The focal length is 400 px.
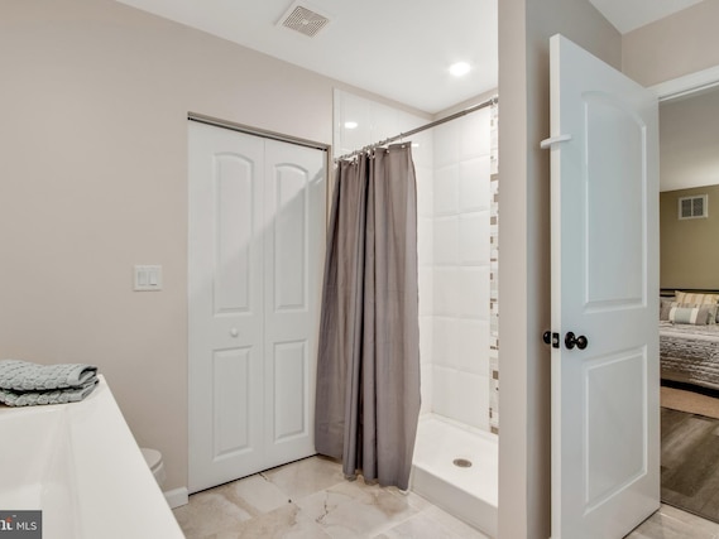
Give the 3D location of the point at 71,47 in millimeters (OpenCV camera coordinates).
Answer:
(-1227, -947, 1719)

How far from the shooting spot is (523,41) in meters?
1.54

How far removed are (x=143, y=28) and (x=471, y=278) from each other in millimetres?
2287

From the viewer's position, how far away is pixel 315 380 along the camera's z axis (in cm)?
250

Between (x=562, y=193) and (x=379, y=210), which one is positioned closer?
(x=562, y=193)

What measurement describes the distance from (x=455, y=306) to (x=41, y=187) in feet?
7.81

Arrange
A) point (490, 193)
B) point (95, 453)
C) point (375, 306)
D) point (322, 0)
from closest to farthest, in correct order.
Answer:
point (95, 453), point (322, 0), point (375, 306), point (490, 193)

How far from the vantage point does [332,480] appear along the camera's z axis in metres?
2.20

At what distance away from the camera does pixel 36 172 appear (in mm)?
1643

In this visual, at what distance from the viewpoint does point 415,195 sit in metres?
2.07

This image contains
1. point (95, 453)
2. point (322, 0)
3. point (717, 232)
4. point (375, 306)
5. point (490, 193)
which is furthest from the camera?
point (717, 232)

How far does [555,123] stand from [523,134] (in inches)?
4.6

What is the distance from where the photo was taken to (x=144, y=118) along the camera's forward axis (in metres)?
1.89

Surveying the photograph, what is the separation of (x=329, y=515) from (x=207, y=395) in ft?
2.79

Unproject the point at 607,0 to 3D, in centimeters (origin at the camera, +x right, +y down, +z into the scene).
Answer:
(112, -121, 182)

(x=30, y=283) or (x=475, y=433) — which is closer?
(x=30, y=283)

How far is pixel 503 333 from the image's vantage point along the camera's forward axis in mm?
1606

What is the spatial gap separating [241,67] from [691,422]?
3920 millimetres

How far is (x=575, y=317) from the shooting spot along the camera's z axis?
1472 millimetres

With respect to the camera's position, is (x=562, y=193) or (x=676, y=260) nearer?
(x=562, y=193)

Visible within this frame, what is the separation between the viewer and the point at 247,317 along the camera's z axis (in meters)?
2.26

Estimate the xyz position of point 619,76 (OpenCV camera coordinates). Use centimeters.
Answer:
(110, -82, 171)

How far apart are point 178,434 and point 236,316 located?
64cm
